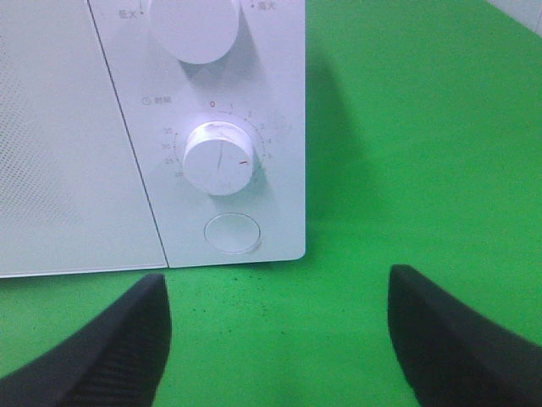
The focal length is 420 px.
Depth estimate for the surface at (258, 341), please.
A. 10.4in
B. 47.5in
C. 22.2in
A. 10.4in
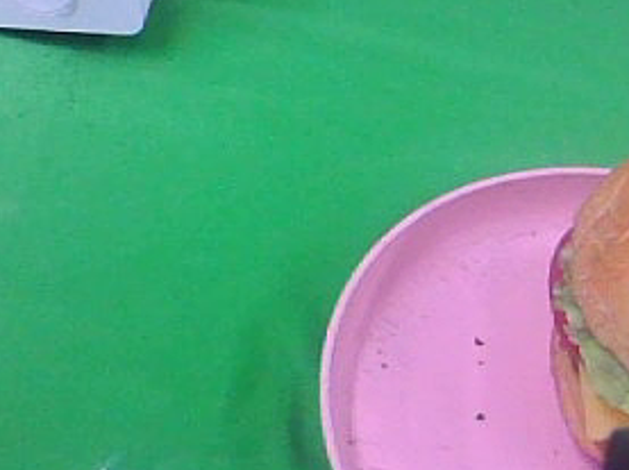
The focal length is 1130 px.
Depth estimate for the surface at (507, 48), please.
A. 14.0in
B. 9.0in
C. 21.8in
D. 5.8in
C. 21.8in
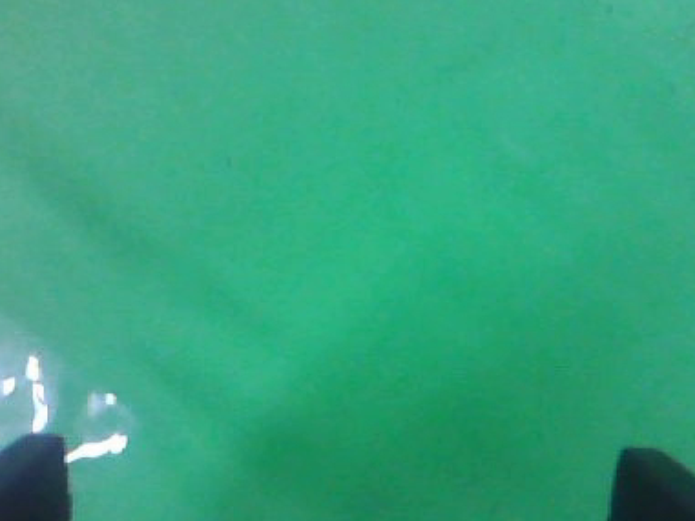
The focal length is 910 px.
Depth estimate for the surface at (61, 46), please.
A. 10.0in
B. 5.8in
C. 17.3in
A. 10.0in
